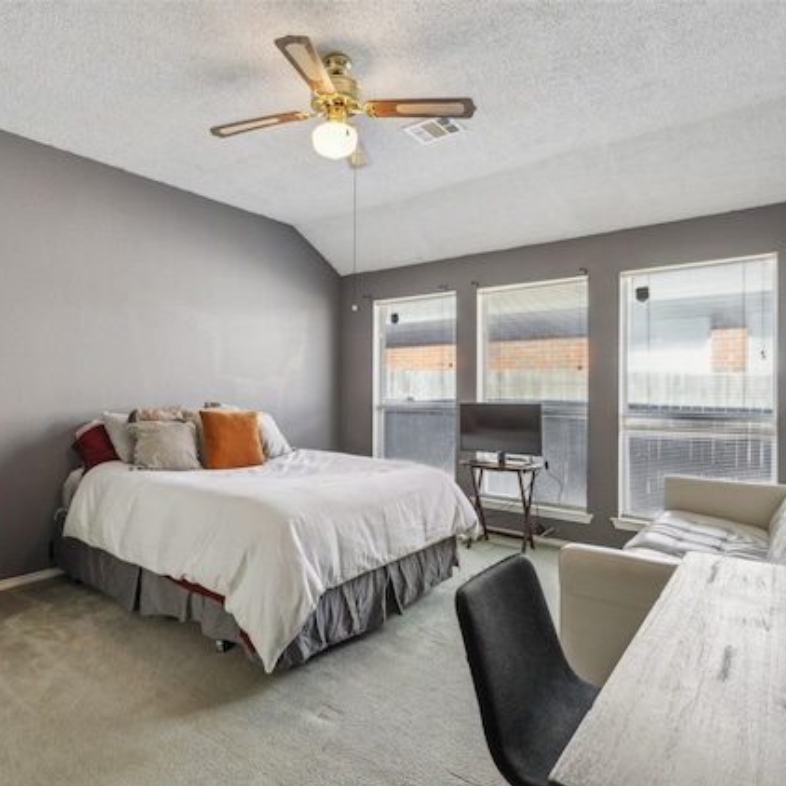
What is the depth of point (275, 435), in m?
4.195
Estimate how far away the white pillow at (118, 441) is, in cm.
368.5
